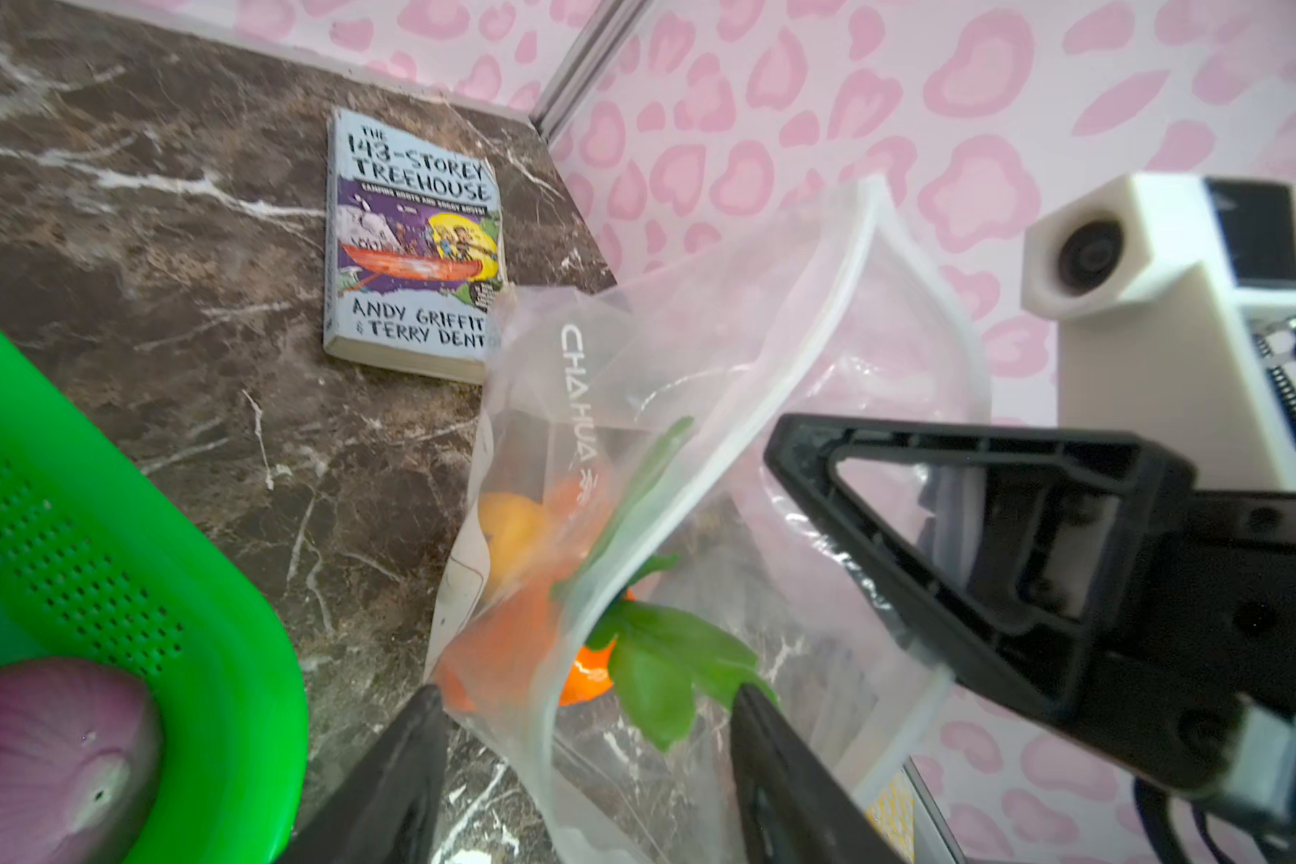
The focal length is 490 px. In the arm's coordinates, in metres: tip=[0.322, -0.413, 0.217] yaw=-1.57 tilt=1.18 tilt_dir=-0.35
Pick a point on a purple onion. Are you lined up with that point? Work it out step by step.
Purple onion: at (22, 758)
Where the gripper would land if lowered vertically: (296, 757)
Error right in the picture ≈ -0.086 m
Error up in the picture ≈ -0.004 m
Picture right, in the arm's axes = (cos(yaw), sin(yaw)) = (cos(-1.57), sin(-1.57)) = (0.001, -1.000)
Picture up, in the arm's axes = (-sin(yaw), cos(yaw)) = (1.000, 0.001)
Move = error right × picture right + error up × picture up = -0.086 × (0.001, -1.000) + (-0.004) × (1.000, 0.001) = (-0.004, 0.086) m
New position = tip + move = (0.322, -0.413) + (-0.004, 0.086) = (0.318, -0.327) m
Length of the move = √((-0.004)² + 0.086²) = 0.086 m
Lined up (within 0.02 m)? 0.086 ≥ 0.02, so no
